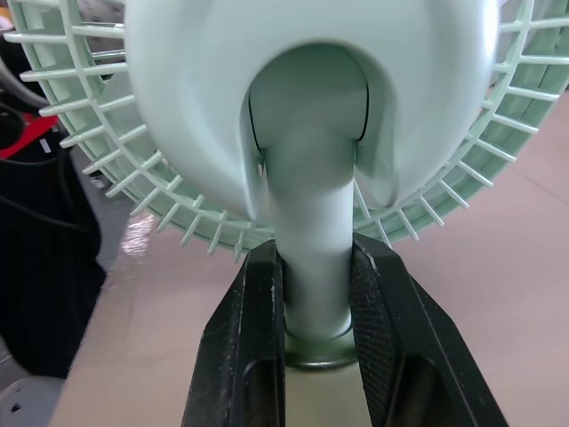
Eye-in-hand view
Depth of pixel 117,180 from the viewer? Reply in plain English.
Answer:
Depth: 0.089 m.
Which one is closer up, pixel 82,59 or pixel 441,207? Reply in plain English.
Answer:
Pixel 82,59 is closer.
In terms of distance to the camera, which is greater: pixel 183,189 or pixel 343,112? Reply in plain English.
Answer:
Pixel 183,189 is the more distant one.
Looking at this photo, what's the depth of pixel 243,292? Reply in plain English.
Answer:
I'd estimate 0.067 m.
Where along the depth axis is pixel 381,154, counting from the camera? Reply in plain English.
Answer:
Its depth is about 0.060 m.
